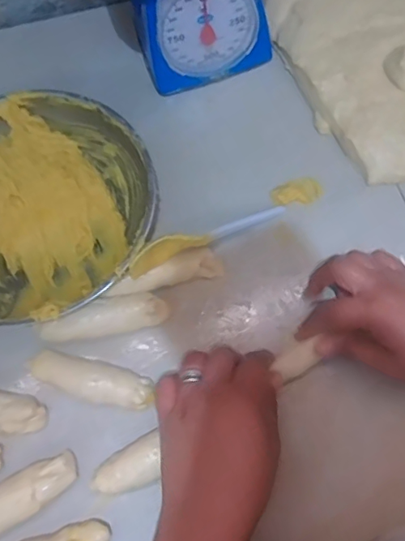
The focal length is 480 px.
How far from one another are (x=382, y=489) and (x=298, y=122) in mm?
330

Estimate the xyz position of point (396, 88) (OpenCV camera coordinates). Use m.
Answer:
(0.185, -0.175, 0.431)

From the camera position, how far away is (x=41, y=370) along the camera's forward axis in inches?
15.85

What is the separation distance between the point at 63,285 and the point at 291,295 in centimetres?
19.4

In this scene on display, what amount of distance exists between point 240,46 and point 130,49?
0.395 ft

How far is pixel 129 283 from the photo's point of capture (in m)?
0.41

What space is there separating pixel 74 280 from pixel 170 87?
8.18 inches

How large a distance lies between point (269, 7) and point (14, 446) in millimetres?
465

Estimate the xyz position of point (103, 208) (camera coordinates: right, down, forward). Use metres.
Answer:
(-0.087, -0.057, 0.446)

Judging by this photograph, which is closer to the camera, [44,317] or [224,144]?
[44,317]

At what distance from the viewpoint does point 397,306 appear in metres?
0.34

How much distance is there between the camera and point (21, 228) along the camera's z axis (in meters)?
0.43

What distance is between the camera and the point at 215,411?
1.075 ft

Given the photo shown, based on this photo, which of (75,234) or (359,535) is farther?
(75,234)

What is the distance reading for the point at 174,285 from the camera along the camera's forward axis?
421mm

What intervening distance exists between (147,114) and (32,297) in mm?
201

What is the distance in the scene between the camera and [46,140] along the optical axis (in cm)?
44.5

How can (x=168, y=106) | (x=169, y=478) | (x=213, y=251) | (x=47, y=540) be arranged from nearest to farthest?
(x=169, y=478) < (x=47, y=540) < (x=213, y=251) < (x=168, y=106)

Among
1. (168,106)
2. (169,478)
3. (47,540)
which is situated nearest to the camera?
(169,478)

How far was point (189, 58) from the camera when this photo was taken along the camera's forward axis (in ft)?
1.48

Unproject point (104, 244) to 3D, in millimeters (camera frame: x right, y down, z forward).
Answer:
(-85, -25, 442)

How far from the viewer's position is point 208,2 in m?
0.41

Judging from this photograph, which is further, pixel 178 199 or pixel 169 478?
pixel 178 199
